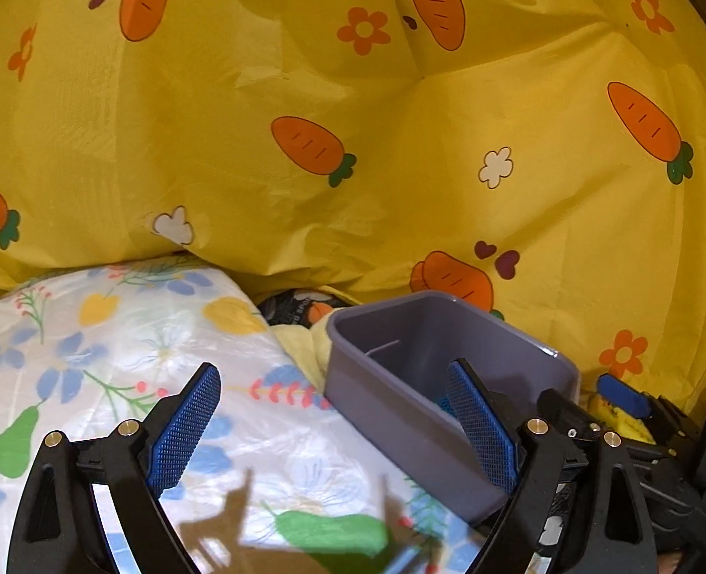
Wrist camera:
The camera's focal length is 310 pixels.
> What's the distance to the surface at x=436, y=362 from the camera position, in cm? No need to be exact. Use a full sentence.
The range from the camera to the surface at x=436, y=362 is 42 centimeters.
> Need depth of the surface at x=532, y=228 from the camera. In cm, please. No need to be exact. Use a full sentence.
Measured from the camera, the surface at x=532, y=228 is 39 centimeters away.
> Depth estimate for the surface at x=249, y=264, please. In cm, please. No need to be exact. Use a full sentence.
The estimated depth of the surface at x=249, y=264 from the camera is 47 centimeters.
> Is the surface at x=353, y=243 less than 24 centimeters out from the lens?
no
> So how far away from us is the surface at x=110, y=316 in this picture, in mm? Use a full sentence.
Measured from the camera, the surface at x=110, y=316 is 268 millimeters away.
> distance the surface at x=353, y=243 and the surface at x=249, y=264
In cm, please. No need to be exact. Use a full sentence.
The surface at x=353, y=243 and the surface at x=249, y=264 sit about 21 centimeters from each other.
